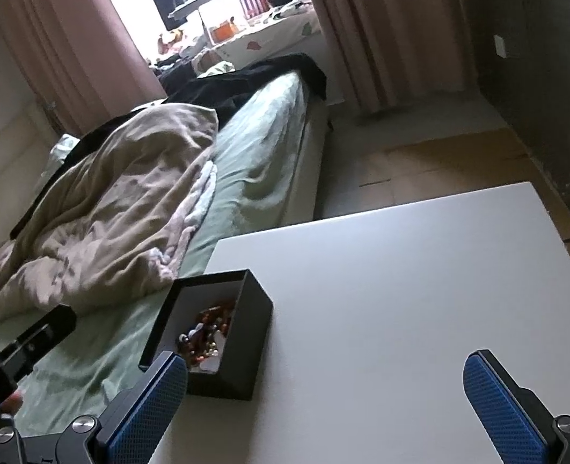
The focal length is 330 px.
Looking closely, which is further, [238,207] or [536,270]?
[238,207]

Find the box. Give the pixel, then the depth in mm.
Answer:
(241,347), 282 mm

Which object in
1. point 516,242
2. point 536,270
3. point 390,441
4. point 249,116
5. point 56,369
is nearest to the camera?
point 390,441

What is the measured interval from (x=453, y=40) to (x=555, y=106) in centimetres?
75.9

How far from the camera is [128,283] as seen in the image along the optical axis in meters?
0.467

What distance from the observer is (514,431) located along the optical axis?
58 millimetres

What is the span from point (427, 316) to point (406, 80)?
4.877 feet

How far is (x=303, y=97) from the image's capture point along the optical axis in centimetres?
115.9

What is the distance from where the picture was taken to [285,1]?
1476 millimetres

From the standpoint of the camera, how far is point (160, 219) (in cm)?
56.7

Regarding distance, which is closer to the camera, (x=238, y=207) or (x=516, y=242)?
(x=516, y=242)

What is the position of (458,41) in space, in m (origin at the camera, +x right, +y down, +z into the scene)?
(0.773, -0.924, 1.213)

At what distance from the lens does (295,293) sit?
0.350 meters

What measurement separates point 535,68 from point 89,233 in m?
1.275

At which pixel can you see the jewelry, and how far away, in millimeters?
[206,328], 315 millimeters

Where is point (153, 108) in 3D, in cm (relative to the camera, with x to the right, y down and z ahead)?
(-34.1, -31.6, 75.9)

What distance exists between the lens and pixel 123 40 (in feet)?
4.890

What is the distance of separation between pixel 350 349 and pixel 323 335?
32 millimetres

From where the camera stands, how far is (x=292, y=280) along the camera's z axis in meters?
0.367
